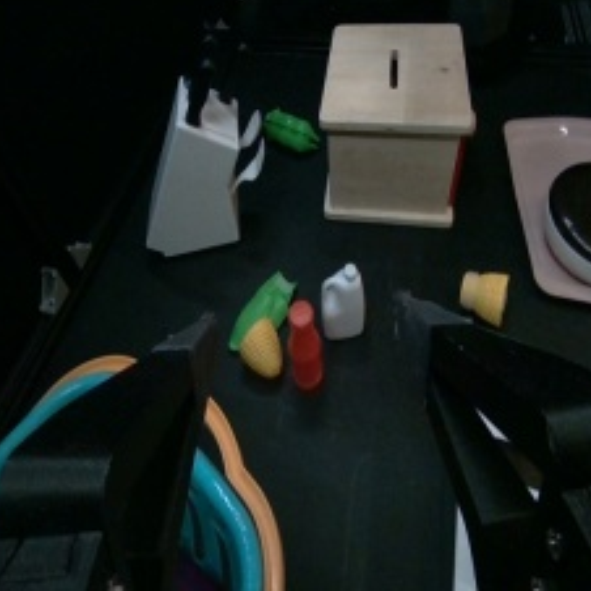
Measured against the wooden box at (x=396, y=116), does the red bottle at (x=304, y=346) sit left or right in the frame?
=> left
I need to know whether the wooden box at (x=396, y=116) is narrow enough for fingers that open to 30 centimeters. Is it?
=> yes
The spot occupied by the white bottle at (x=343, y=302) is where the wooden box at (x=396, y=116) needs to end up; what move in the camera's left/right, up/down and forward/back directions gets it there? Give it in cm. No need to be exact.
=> left by 5 centimeters, then down by 12 centimeters, then back by 4 centimeters
